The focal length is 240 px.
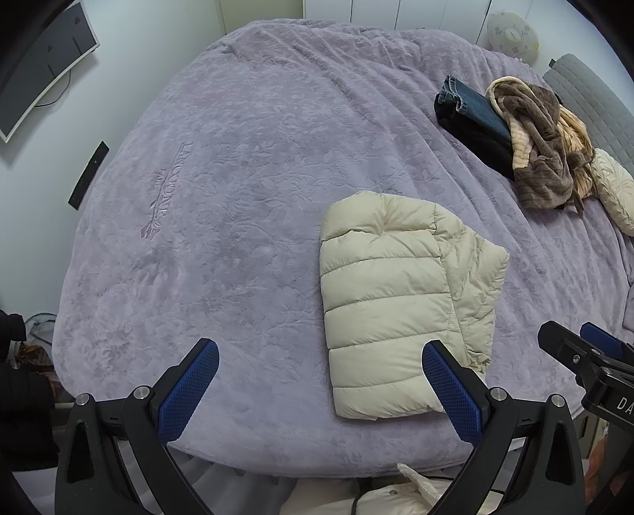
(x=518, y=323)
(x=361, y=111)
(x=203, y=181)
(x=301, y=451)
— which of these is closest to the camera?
(x=301, y=451)

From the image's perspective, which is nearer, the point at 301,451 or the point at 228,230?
the point at 301,451

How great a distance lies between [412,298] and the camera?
28.4 centimetres

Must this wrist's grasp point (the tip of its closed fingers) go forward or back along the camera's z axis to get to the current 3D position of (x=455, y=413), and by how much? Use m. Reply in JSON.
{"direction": "back", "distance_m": 0.060}

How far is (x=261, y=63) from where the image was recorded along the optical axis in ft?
1.820

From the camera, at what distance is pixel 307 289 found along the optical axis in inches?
13.11

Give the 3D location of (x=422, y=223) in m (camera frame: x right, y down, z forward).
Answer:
(0.140, -0.061, 0.305)

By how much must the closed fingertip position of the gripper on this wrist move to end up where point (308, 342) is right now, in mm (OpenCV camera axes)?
(-13, 62, 177)

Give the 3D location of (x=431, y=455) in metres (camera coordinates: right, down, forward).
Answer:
(0.160, 0.265, 0.242)

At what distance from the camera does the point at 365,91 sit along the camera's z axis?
1.673 ft

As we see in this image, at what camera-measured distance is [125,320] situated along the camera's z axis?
1.014 ft

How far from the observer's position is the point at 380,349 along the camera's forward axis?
0.272 m

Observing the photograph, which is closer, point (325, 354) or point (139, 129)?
point (325, 354)

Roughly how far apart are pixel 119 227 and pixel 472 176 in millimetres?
742

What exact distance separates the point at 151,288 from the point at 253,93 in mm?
526

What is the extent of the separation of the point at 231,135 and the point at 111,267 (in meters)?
0.359

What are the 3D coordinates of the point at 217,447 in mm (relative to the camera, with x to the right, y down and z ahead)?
(-143, 252, 253)

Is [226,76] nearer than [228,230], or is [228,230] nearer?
[228,230]

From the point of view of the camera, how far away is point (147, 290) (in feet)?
1.066

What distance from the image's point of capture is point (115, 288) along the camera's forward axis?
0.322m

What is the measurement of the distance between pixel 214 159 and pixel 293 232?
0.235 metres

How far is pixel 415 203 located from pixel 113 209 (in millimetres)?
562

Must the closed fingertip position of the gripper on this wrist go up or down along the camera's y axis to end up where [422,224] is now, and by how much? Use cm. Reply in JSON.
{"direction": "up", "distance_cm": 9.4}

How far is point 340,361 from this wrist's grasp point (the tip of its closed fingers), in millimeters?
162

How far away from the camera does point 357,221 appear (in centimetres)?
32.7

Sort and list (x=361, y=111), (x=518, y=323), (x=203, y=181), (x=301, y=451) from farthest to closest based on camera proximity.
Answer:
(x=361, y=111), (x=203, y=181), (x=518, y=323), (x=301, y=451)

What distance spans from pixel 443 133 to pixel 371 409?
0.600m
